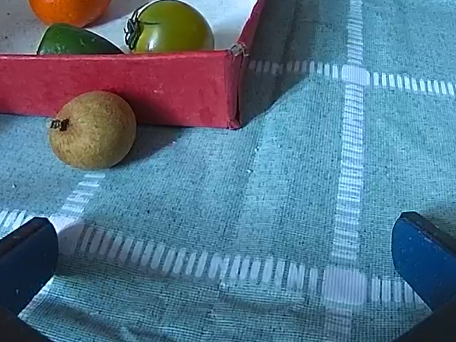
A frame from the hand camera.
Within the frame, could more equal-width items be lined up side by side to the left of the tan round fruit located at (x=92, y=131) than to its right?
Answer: no
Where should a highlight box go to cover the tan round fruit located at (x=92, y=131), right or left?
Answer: left
